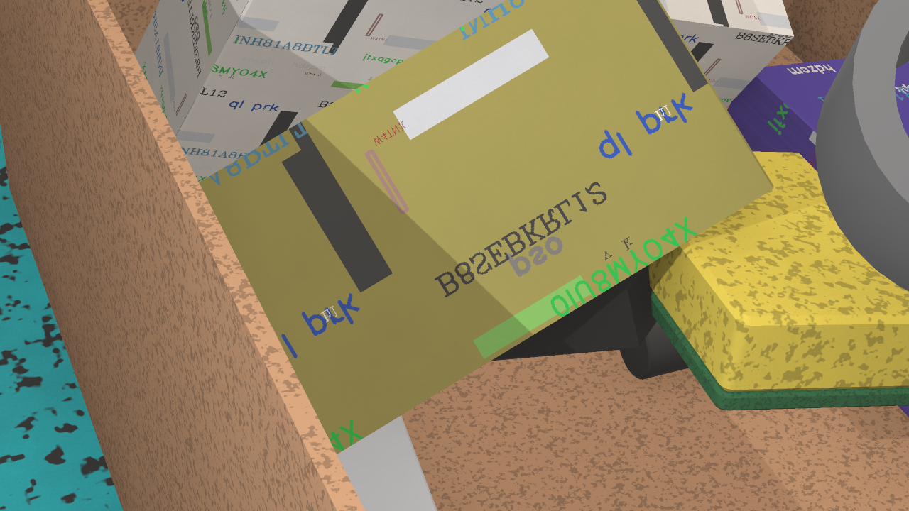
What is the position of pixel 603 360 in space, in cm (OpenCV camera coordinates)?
(5.9, 4.1, 68.7)

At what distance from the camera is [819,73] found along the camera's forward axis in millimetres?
682

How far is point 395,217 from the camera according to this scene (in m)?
0.525

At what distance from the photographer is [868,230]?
1.685 ft

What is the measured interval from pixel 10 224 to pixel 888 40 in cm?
41.0

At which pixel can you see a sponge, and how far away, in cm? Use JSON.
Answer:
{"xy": [784, 305], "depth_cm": 50.7}

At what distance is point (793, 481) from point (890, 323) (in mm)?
138

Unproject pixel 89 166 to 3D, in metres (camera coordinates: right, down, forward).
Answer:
(-0.109, -0.027, 0.521)

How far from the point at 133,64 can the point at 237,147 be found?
8.01 inches

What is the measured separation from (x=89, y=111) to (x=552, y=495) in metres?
0.228

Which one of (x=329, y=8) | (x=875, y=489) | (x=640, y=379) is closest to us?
(x=329, y=8)

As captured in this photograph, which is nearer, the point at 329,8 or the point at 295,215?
the point at 295,215

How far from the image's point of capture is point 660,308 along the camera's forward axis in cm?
55.0

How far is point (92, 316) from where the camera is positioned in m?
0.586

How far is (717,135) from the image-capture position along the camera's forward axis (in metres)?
0.530

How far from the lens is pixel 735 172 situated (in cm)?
52.9

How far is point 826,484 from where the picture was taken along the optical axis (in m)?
0.635

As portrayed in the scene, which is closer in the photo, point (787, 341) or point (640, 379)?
point (787, 341)
